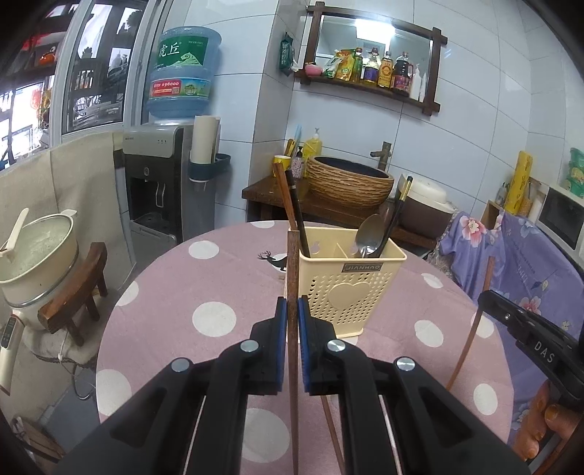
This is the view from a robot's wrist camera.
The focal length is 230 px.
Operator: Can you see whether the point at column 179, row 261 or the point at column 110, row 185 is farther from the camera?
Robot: The point at column 110, row 185 is the more distant one.
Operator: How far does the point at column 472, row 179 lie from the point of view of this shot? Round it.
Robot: I'd estimate 93 centimeters.
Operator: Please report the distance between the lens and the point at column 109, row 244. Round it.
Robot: I'd estimate 74 centimeters.
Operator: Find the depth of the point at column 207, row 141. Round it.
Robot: The depth is 64 centimeters.
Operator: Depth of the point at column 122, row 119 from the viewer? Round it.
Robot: About 62 centimeters.
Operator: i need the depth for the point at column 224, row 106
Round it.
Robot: 77 centimeters from the camera.
